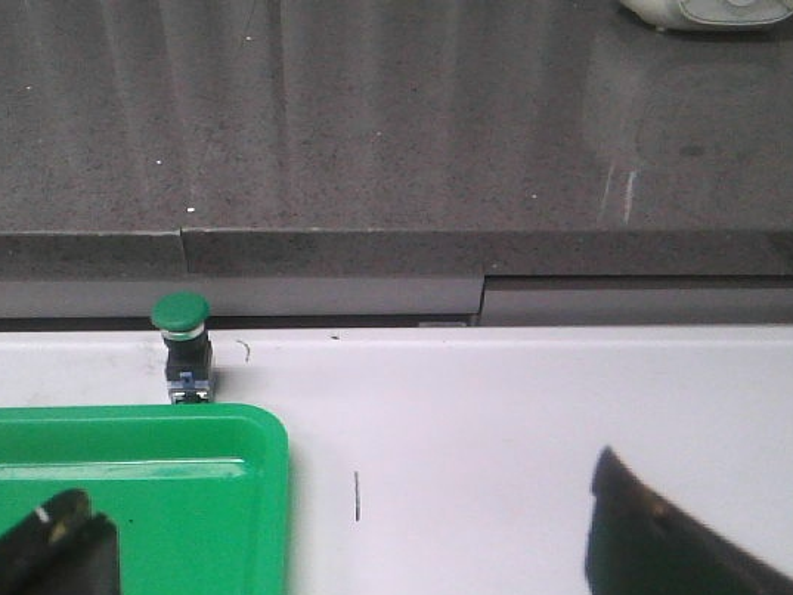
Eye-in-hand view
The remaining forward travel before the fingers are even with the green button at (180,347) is 14 in.
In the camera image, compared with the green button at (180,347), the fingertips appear lower.
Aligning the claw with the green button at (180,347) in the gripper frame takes 4 in to the left and 4 in down.
